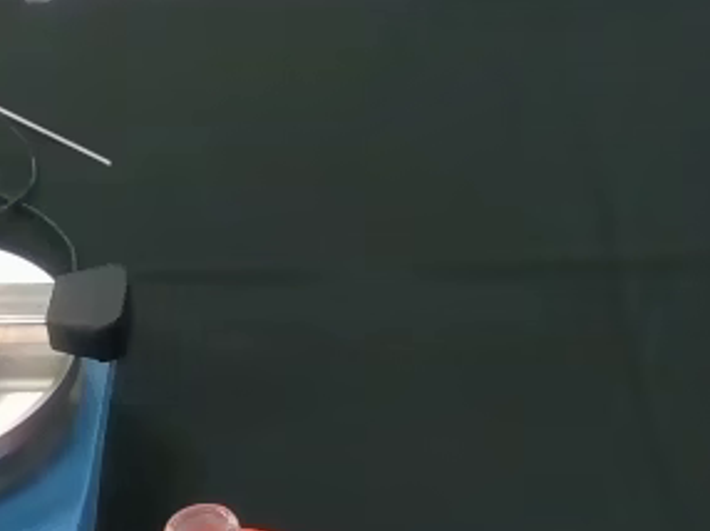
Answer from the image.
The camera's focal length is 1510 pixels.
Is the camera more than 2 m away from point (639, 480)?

No.

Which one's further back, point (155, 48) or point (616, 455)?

That's point (155, 48).

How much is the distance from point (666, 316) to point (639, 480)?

I get 0.119 m.

